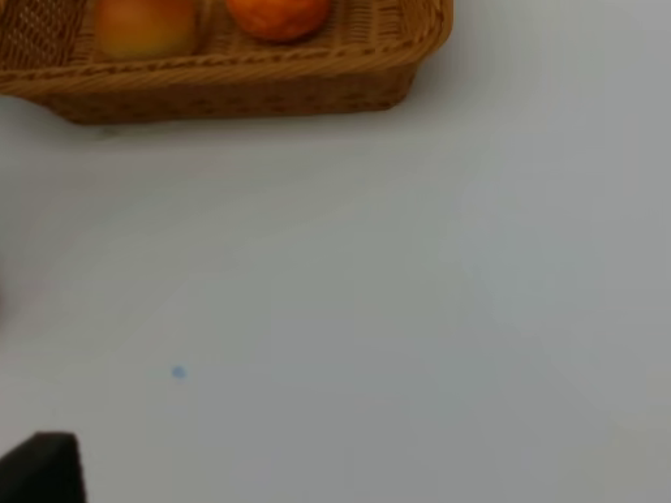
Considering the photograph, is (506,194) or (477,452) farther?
(506,194)

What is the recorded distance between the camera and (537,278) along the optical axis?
0.432m

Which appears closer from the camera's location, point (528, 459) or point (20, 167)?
point (528, 459)

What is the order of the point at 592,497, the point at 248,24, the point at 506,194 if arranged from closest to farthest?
1. the point at 592,497
2. the point at 506,194
3. the point at 248,24

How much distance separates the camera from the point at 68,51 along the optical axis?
1.859 ft

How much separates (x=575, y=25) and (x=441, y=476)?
0.335m

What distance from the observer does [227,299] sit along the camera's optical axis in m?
0.444

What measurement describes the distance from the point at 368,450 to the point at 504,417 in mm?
70

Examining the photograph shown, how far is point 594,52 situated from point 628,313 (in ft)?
0.663

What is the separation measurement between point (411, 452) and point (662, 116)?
0.885 feet

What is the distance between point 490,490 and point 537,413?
46mm

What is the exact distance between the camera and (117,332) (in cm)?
43.8

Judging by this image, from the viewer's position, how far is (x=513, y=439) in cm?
38.0

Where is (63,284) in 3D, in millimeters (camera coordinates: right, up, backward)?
(-157, -19, -460)

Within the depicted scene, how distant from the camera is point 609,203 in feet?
1.496

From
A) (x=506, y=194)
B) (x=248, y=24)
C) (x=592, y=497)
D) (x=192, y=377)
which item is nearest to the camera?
(x=592, y=497)

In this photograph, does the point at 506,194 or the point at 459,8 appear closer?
the point at 506,194

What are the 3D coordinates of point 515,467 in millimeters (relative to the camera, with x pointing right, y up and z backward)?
(86, -103, -372)

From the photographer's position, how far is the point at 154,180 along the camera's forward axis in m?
0.500

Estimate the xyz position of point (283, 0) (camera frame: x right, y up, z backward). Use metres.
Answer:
(-0.034, 0.162, -0.515)

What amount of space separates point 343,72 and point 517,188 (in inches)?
4.89

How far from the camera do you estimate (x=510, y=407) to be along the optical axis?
39.0 cm

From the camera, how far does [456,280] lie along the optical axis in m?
0.436
